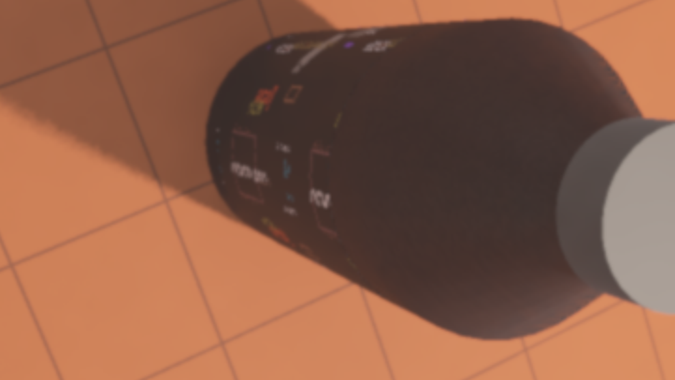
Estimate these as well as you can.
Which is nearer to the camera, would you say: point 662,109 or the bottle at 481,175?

Going with the bottle at 481,175.

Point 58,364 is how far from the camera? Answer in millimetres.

317 mm.

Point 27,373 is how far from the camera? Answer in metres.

Maybe 0.314 m.

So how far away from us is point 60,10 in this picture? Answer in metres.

Roughly 0.306 m from the viewpoint.

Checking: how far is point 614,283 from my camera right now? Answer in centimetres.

About 16.8 cm from the camera.

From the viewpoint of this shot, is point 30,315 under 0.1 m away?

nope

